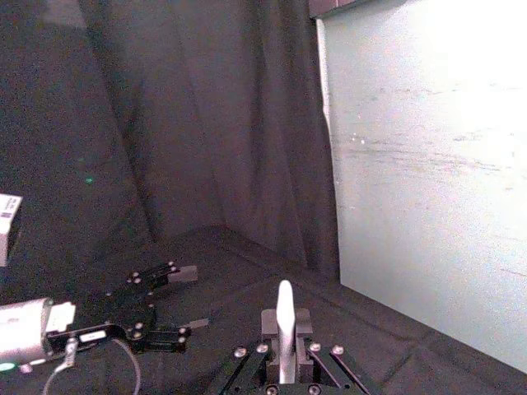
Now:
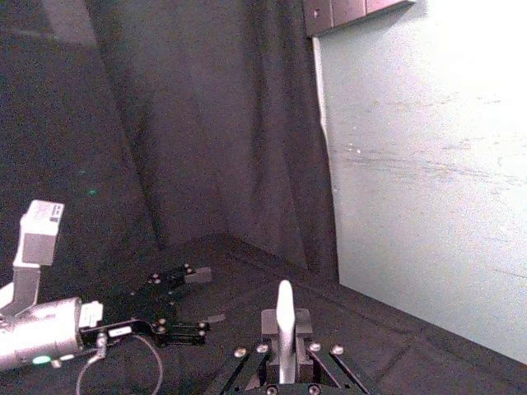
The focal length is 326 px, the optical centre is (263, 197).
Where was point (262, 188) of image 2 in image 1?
[260, 180]
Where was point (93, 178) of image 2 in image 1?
[82, 167]
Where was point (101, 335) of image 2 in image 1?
[71, 340]
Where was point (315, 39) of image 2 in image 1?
[319, 20]
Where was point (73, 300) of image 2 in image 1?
[42, 302]
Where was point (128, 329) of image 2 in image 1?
[102, 334]
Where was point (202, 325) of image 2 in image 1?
[182, 331]
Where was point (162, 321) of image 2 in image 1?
[139, 325]
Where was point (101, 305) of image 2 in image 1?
[74, 307]
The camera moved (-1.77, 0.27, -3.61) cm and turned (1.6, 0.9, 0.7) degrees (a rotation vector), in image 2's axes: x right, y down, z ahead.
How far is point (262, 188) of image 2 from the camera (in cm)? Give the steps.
In image 1: (260, 180)
Lens distortion: small
With the camera's turn undone = (260, 180) rotated by (-1.6, -0.9, -0.7) degrees = (255, 189)
Disparity in x = 255 - 262 = -7 px, too small to triangulate
Depth by eye ≈ 89.9 cm
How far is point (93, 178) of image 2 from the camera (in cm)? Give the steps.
In image 1: (82, 167)
Lens distortion: small
With the camera's turn undone = (82, 167) rotated by (-1.6, -0.9, -0.7) degrees = (75, 178)
Disparity in x = 75 - 93 = -18 px
Pixels from centre = 75 - 263 = -188 px
Depth = (focal length × move right - pixels from centre × move ahead) / disparity = (326 × (-1.77) - (-188) × (-3.61)) / (-18) = (-577.02 - 678.68) / (-18) = -1255.7 / (-18) = 69.8 cm
